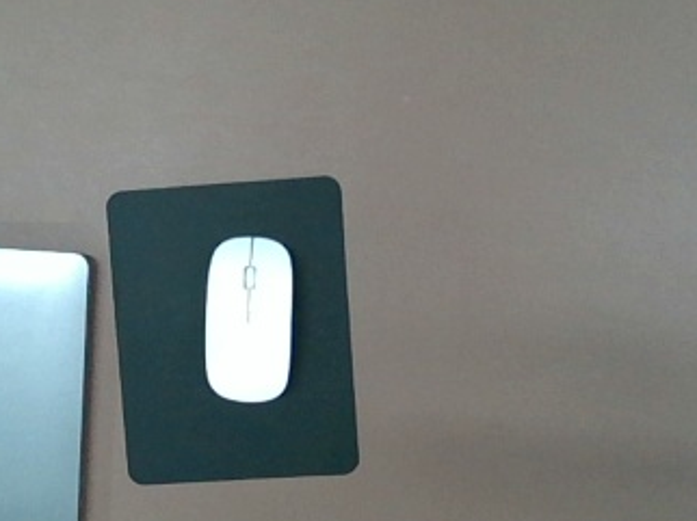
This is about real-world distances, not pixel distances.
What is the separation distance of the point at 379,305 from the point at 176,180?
0.545 feet

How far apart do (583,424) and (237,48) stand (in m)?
0.356

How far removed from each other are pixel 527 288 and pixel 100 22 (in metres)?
0.349

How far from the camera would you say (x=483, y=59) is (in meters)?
0.585

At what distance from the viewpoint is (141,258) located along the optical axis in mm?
580

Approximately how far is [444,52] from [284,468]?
1.014ft

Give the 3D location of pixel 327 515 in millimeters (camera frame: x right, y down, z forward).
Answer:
(-15, 180, 587)

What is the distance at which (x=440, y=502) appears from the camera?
588 millimetres

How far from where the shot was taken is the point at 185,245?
0.580 meters

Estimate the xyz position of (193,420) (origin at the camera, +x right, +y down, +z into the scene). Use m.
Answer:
(-0.109, 0.113, 0.582)

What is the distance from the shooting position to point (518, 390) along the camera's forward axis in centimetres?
58.9

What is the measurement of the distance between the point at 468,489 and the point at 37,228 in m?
0.354

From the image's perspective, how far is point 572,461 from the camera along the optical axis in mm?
590

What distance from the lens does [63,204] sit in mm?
580

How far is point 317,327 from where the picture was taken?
1.915 feet

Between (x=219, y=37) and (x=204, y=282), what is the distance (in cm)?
17.0

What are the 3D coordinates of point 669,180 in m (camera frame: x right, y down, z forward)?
(0.220, -0.055, 0.589)

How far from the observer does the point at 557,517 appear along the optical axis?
590 mm
